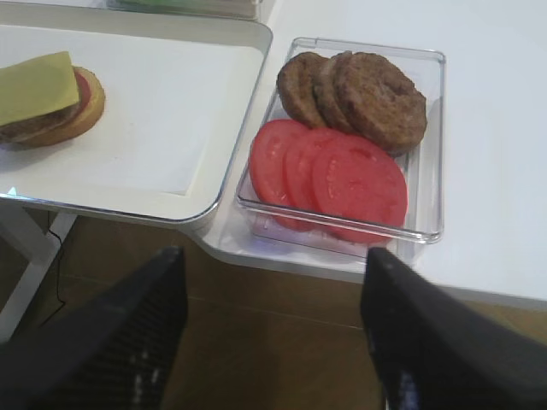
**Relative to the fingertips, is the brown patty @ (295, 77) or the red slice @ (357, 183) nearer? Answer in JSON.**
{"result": "red slice"}

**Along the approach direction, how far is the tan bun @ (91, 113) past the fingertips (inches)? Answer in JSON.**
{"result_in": 10.7}

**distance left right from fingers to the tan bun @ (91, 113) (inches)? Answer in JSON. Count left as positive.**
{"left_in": 6.4}

